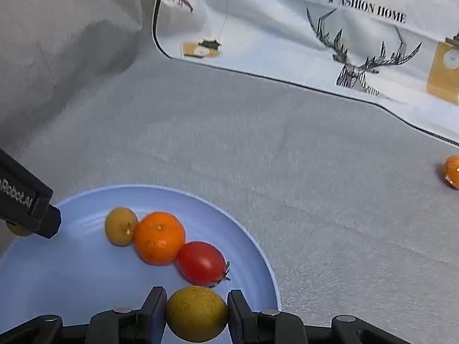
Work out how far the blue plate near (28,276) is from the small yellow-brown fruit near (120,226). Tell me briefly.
About 3.1 inches apart.

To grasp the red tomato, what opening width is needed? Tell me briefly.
The red tomato: about 1.4 inches.

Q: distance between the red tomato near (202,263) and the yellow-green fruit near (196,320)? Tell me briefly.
~4.1 inches

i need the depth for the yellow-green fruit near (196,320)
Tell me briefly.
Roughly 4.9 inches.

